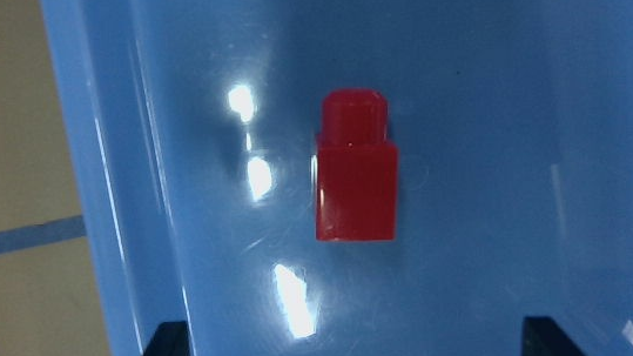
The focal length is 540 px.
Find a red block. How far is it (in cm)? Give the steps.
Pixel: (357, 160)
Edge pixels: (357, 89), (357, 240)
Size in pixels = 240 - 89 = 151 px
Actual size: about 6.0 cm
Distance = focal length * actual size / size in pixels = 540 * 6.0 / 151 = 21.5 cm
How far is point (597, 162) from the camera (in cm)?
24.3
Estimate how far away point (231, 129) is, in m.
0.24
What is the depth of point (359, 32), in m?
0.23
